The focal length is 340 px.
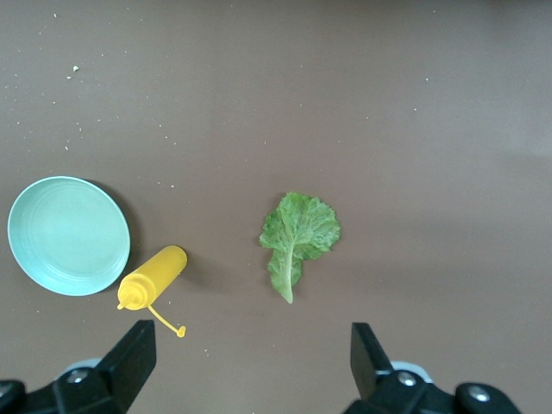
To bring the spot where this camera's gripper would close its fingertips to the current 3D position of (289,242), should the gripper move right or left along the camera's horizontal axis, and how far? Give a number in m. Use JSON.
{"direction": "right", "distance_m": 0.028}

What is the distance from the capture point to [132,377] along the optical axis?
12.6cm

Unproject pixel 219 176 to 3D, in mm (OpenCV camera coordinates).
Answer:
(-93, -51, 529)

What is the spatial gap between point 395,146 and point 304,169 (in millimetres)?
145

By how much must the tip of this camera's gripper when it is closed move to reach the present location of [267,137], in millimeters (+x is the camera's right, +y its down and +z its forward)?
(-5, -169, 352)

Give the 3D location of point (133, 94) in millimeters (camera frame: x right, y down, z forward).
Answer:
(-222, -175, 508)

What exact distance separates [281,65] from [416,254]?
1.206ft

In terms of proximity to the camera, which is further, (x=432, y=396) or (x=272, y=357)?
(x=272, y=357)

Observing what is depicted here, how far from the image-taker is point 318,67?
0.49 m

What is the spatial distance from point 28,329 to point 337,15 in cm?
73.3

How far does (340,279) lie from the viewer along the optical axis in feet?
1.82

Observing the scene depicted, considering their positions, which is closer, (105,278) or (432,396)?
(432,396)

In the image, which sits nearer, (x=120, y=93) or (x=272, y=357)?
(x=120, y=93)

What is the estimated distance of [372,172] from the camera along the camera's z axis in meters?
0.52

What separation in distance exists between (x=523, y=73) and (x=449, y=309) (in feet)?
1.26

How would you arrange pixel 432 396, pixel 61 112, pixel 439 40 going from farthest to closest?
pixel 61 112, pixel 439 40, pixel 432 396

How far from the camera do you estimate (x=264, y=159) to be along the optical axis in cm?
52.3

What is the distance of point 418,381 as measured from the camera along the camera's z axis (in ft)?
0.33

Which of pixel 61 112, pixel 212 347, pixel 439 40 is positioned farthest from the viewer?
pixel 212 347

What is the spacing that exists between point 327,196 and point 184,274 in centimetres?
27.2

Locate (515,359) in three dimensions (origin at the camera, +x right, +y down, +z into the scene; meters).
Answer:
(0.412, 0.262, 0.574)

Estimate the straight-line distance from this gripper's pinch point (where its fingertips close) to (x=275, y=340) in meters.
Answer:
0.45

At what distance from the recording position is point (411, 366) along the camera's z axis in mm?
574

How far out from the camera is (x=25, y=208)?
1.738ft

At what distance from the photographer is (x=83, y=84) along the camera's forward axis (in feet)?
1.67

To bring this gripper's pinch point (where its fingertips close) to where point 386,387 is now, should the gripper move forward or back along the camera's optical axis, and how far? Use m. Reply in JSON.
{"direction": "back", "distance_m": 0.063}

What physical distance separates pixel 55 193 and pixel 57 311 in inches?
8.41
